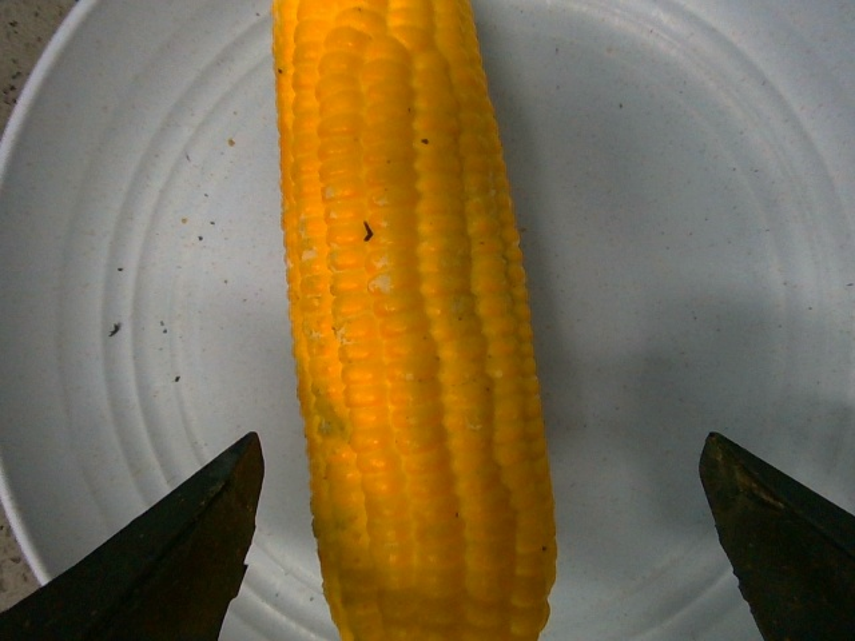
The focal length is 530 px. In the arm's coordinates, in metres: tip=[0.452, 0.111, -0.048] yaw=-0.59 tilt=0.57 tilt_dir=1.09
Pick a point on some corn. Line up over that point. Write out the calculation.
Corn: at (434, 524)
Going straight down, the gripper lands at: (469, 446)
Offset right in the image ~ -0.005 m
Offset up in the image ~ -0.012 m
Image right, in the arm's axes = (cos(yaw), sin(yaw)) = (cos(-0.59), sin(-0.59)) = (0.831, -0.556)
Image up, in the arm's axes = (-sin(yaw), cos(yaw)) = (0.556, 0.831)
Move = offset right * image right + offset up * image up = -0.005 * (0.831, -0.556) + (-0.012) * (0.556, 0.831) = (-0.011, -0.007) m
Goal = tip + move = (0.452, 0.111) + (-0.011, -0.007) = (0.441, 0.104) m
Distance to move = sqrt((-0.011)**2 + (-0.007)**2) = 0.013 m
Lined up already (within 0.02 m)? 0.013 < 0.02, so yes
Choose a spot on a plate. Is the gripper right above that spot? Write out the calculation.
Plate: at (677, 132)
Going straight down, the gripper lands at: (469, 446)
Offset right in the image ~ 0.050 m
Offset up in the image ~ 0.072 m
Image right, in the arm's axes = (cos(yaw), sin(yaw)) = (cos(-0.59), sin(-0.59)) = (0.831, -0.556)
Image up, in the arm's axes = (-sin(yaw), cos(yaw)) = (0.556, 0.831)
Move = offset right * image right + offset up * image up = 0.050 * (0.831, -0.556) + 0.072 * (0.556, 0.831) = (0.082, 0.032) m
Goal = tip + move = (0.452, 0.111) + (0.082, 0.032) = (0.534, 0.143) m
Distance to move = sqrt(0.082**2 + 0.032**2) = 0.088 m
Lined up (within 0.02 m)? 0.088 >= 0.02, so no
